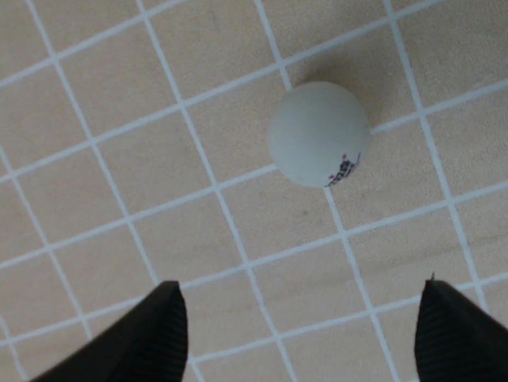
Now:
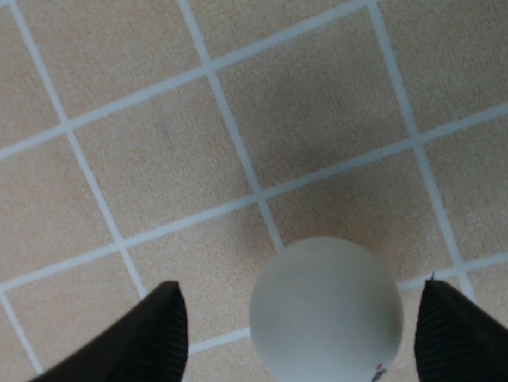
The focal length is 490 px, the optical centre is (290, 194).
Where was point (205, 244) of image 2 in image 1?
[242, 101]
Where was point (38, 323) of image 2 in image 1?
[121, 166]
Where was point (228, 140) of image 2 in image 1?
[258, 22]
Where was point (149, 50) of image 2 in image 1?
out of view
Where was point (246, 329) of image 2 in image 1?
[271, 165]
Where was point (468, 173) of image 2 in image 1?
[427, 40]
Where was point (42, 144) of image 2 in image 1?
[126, 29]
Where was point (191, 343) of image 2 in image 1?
[232, 177]
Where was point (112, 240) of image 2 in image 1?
[175, 101]
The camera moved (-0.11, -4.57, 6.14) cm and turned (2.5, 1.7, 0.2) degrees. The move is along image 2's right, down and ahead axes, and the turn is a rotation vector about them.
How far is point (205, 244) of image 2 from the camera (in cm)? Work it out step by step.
Match in image 1: (242, 101)
Lens distortion: small
With the camera's turn undone = (242, 101) rotated by (-2.5, -1.7, -0.2) degrees = (227, 123)
Shift in y = 123 - 244 = -121 px
Pixels from centre = 123 - 194 = -71 px
Depth = (focal length * move down - pixels from centre * move ahead) / shift = (490 * (-4.57) - (-71) * 6.14) / (-121) = (-2239.3 - (-435.94)) / (-121) = -1803.36 / (-121) = 14.9 cm
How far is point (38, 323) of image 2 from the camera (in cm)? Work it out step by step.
Match in image 1: (121, 166)
Lens distortion: small
With the camera's turn undone = (121, 166) rotated by (-2.5, -1.7, -0.2) degrees = (105, 188)
Shift in y = 188 - 323 = -135 px
Pixels from centre = 188 - 194 = -6 px
Depth = (focal length * move down - pixels from centre * move ahead) / shift = (490 * (-4.57) - (-6) * 6.14) / (-135) = (-2239.3 - (-36.84)) / (-135) = -2202.46 / (-135) = 16.3 cm
